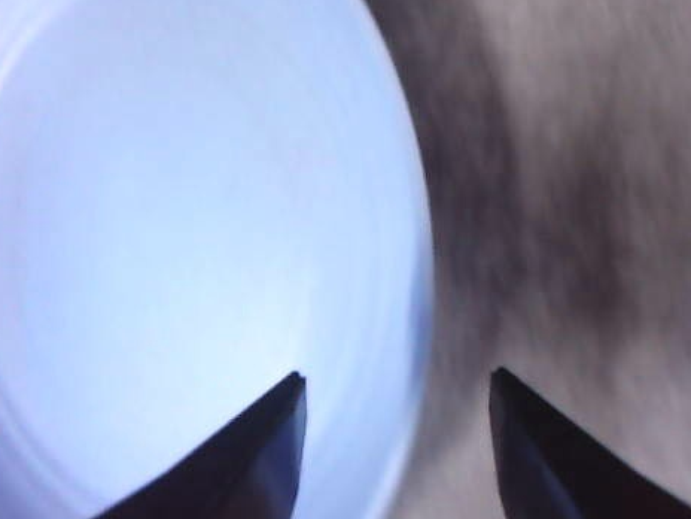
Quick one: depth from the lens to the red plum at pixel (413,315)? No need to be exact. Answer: I don't see the red plum anywhere in the frame.
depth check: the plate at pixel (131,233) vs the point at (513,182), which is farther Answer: I think the plate at pixel (131,233).
